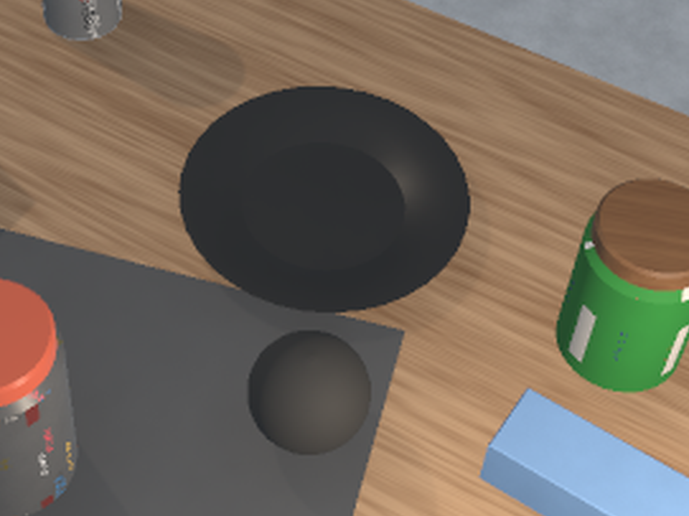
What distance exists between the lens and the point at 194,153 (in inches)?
38.00

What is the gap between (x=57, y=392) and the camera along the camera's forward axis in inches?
30.08

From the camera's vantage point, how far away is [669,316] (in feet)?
2.743

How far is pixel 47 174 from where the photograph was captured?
969mm

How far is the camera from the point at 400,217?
960mm

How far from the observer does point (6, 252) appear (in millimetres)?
929

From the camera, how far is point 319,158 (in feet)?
3.227

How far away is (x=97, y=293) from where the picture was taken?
916 millimetres
